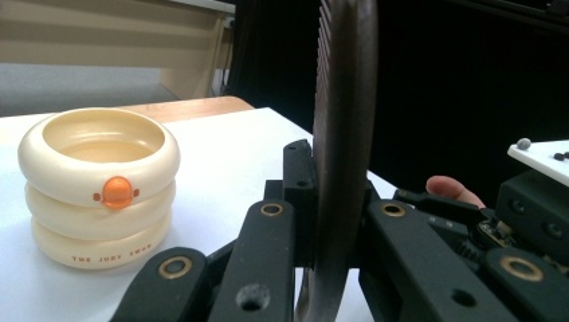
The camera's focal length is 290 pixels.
viewer distance to pixel (177, 134) (metres) = 0.43
pixel (552, 212) vs pixel (383, 150) closest = pixel (552, 212)
point-to-point distance pixel (38, 62)–pixel (285, 81) (metres) = 1.05
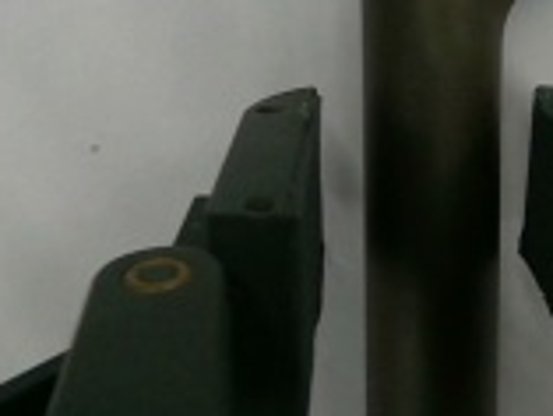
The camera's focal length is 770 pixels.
viewer distance to pixel (329, 79) (metres) = 0.12
point-to-point distance pixel (93, 414)–pixel (262, 15) (metres) = 0.07
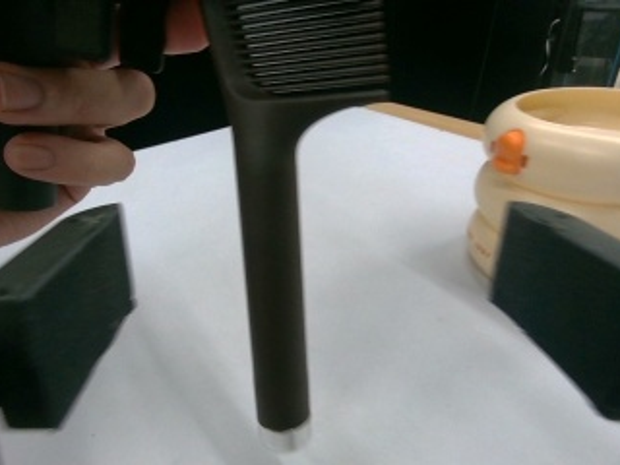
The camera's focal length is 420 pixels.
viewer distance to pixel (57, 57) (metres) = 0.13
point-to-point distance pixel (111, 421)–pixel (279, 154) (metres) = 0.15
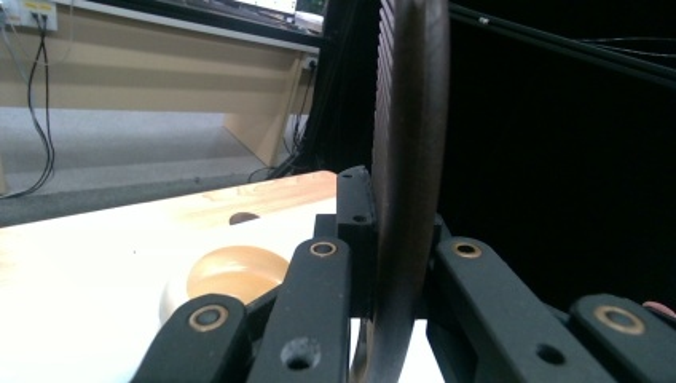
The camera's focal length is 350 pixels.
viewer distance to pixel (340, 254) (metres) = 0.08
point-to-point distance pixel (155, 197)–pixel (150, 169) (metres) = 0.22
